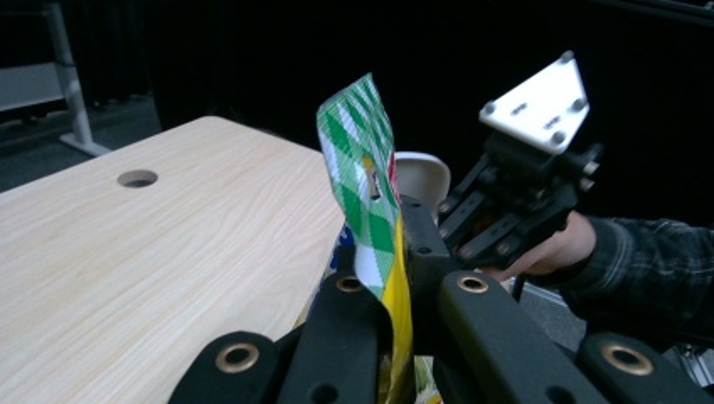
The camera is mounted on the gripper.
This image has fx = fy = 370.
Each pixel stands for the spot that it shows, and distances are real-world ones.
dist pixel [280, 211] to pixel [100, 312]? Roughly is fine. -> 23 cm
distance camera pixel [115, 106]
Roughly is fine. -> 212 cm
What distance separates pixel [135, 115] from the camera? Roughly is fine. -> 208 cm
